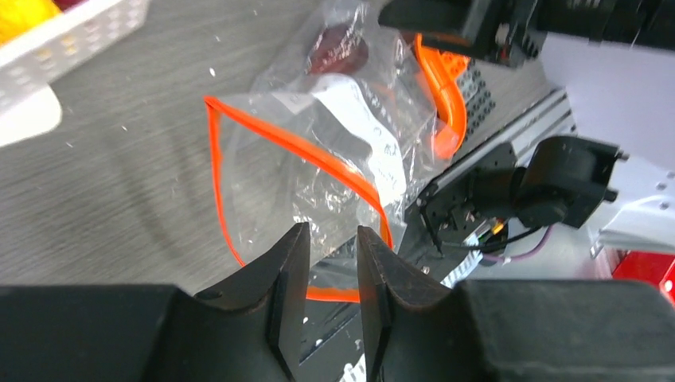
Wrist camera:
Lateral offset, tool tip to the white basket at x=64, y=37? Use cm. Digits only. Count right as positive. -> -13.9
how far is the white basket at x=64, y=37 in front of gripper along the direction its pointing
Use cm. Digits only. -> 9.4
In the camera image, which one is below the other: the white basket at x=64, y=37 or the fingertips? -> the fingertips
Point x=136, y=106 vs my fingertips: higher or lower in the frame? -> higher
